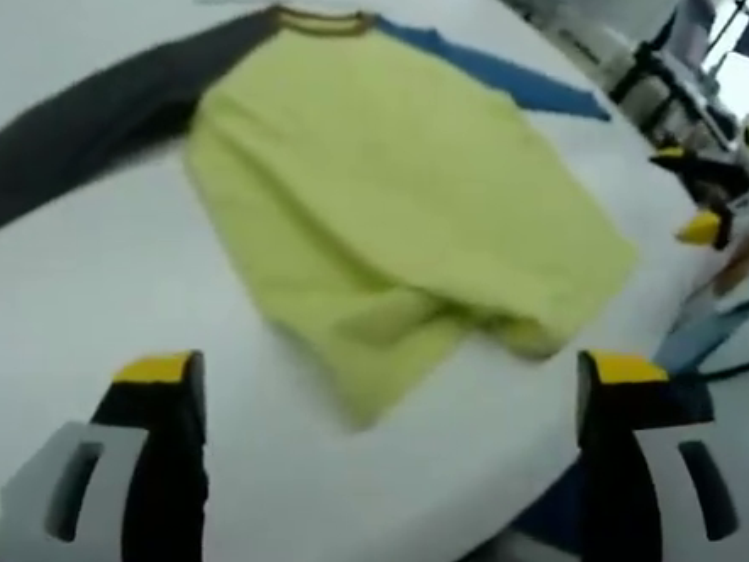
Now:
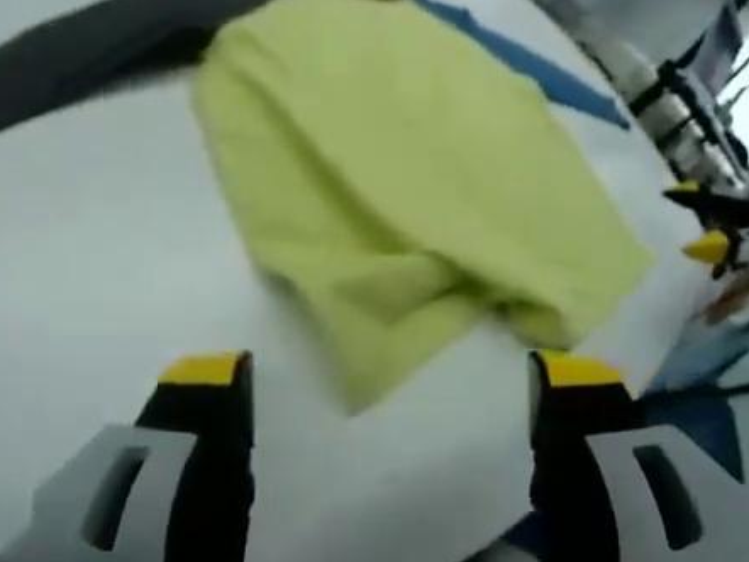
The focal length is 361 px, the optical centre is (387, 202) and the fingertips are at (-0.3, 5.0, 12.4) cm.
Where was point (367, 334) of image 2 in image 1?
[365, 362]
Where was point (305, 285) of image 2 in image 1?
[306, 328]
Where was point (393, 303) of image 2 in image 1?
[384, 332]
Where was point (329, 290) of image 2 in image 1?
[328, 329]
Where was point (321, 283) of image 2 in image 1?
[320, 325]
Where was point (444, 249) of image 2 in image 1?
[425, 282]
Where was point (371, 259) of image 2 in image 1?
[363, 298]
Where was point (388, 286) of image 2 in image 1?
[379, 319]
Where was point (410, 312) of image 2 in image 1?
[401, 337]
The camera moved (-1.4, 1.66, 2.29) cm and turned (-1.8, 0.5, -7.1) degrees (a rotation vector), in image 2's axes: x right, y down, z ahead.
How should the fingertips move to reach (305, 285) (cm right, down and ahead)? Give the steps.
In image 1: (306, 328)
Lens distortion: too large to triangulate
Estimated depth: about 14.1 cm
Right of the camera = (x - centre x) * depth / focal length = (305 - 387) * 14.1 / 361 = -3.2 cm
Down from the camera = (y - centre y) * depth / focal length = (285 - 202) * 14.1 / 361 = 3.2 cm
Offset = (right, down, depth) - fingertips = (-3.2, 3.2, 14.1) - (-0.3, 5.0, 12.4) = (-2.9, -1.8, 1.7) cm
Would the fingertips close on that exact spot? no
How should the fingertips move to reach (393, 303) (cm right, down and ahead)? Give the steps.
In image 1: (384, 332)
Lens distortion: small
With the camera's turn undone = (384, 332) rotated by (1.8, -0.5, 7.1) degrees = (366, 318)
Shift in x = 366 - 393 = -27 px
Pixels from centre = 366 - 387 = -21 px
Depth = (focal length * move right - pixels from centre * move ahead) / shift = (361 * (-1.4) - (-21) * 2.29) / (-27) = (-505.4 - (-48.09)) / (-27) = -457.31 / (-27) = 16.9 cm
Right of the camera: about 0.3 cm
Down from the camera: about 4.9 cm
Offset = (right, down, depth) - fingertips = (0.3, 4.9, 16.9) - (-0.3, 5.0, 12.4) = (0.6, -0.1, 4.5) cm
Would the fingertips close on that exact spot? no
